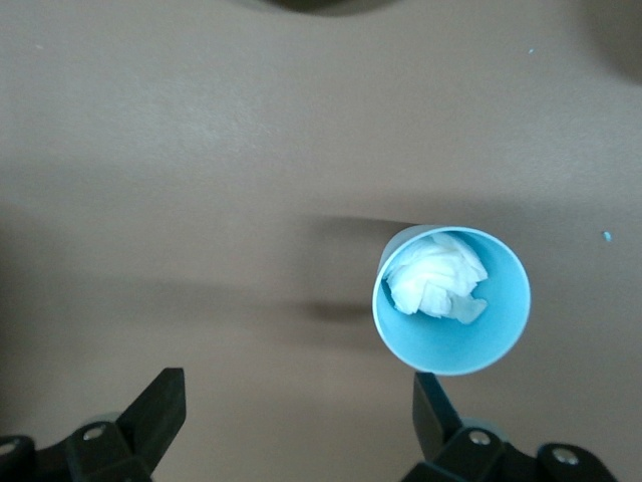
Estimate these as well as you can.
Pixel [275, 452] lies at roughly 12.0 inches from the camera.
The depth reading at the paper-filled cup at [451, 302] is 9.3 inches.
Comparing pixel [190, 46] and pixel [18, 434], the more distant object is pixel [18, 434].
